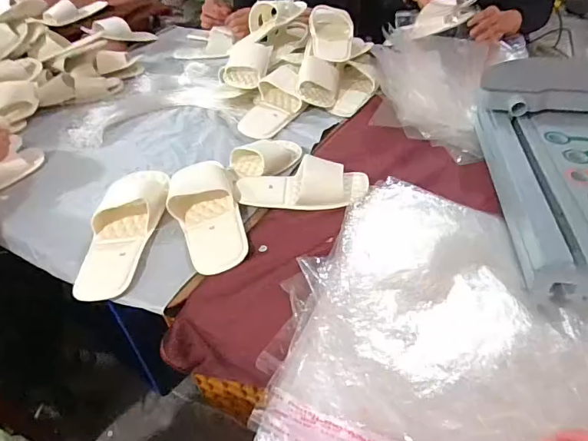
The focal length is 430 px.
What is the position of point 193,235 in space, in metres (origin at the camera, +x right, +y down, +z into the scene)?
(-0.169, 0.025, 0.714)

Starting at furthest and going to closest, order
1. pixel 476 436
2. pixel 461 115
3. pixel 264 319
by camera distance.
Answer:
1. pixel 461 115
2. pixel 264 319
3. pixel 476 436

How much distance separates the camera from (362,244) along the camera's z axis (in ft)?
1.904

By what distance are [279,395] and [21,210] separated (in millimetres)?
682

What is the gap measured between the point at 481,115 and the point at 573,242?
0.360 metres

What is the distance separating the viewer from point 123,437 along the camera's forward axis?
1.218 meters

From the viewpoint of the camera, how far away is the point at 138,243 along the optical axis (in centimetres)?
71.0

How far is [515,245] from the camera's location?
1.963 ft

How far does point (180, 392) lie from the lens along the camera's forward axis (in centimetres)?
128.3

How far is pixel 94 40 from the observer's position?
4.531 feet

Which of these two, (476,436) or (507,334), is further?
(507,334)

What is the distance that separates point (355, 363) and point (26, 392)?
0.997 meters

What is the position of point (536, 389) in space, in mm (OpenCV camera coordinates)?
(242, 169, 428)

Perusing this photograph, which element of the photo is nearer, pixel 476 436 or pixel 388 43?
pixel 476 436

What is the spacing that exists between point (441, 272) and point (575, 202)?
0.224m

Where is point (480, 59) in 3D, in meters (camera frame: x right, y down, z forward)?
(0.383, -0.330, 0.878)

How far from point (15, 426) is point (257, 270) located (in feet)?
2.817

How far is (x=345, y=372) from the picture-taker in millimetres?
443

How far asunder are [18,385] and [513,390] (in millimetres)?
1116

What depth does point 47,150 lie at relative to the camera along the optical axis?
1.003m

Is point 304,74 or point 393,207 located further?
point 304,74

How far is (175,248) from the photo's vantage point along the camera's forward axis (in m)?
0.705

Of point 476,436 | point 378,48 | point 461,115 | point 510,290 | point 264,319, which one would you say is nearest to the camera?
point 476,436
